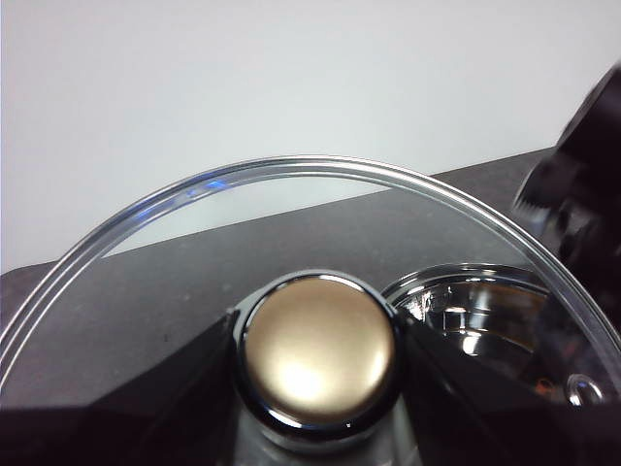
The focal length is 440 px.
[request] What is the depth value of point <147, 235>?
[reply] Roughly 85.5 centimeters.
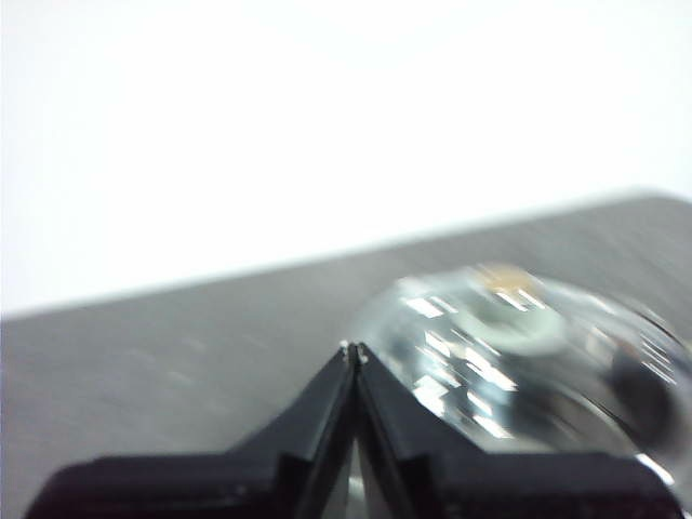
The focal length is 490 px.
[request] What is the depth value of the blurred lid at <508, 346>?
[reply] Roughly 31.3 centimeters.
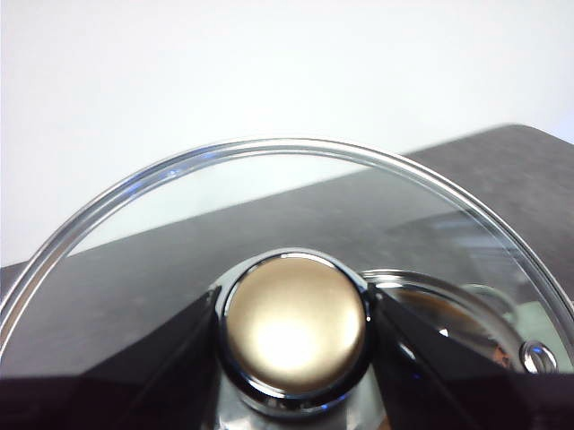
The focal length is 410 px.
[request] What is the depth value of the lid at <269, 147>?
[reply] Roughly 18.8 centimeters.
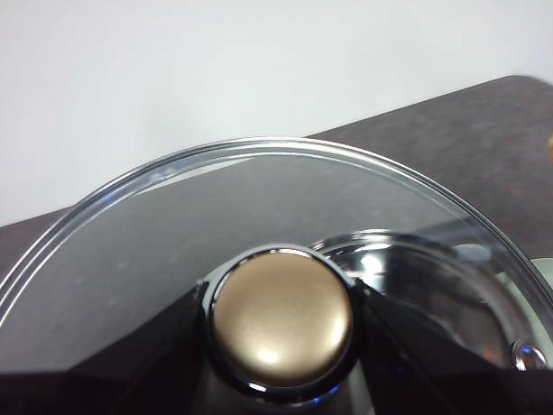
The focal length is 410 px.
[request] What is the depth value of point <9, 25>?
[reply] Roughly 58.5 centimeters.
